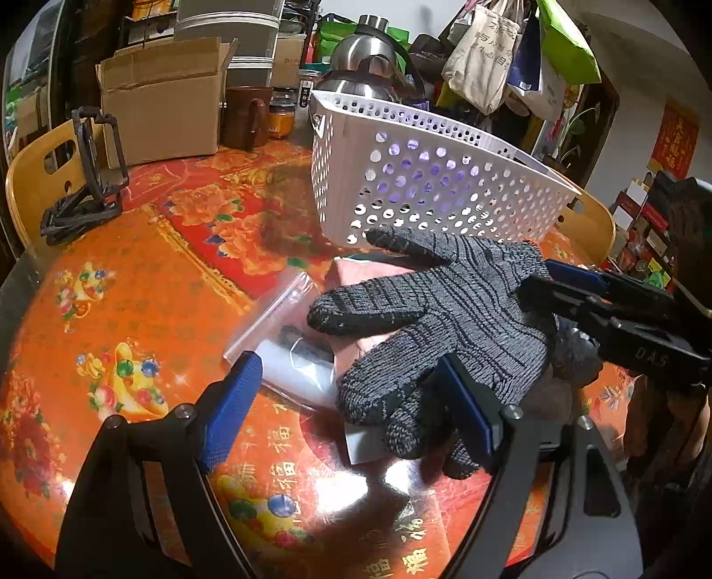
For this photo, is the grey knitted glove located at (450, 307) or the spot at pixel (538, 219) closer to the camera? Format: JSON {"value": "grey knitted glove located at (450, 307)"}
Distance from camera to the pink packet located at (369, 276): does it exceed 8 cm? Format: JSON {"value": true}
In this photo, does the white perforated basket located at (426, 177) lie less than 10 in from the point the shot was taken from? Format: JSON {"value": true}
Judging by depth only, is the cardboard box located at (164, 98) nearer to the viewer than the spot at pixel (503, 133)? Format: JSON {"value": true}
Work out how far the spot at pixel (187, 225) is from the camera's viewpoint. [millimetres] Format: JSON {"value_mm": 234}
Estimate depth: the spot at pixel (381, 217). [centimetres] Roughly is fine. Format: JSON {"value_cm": 21}
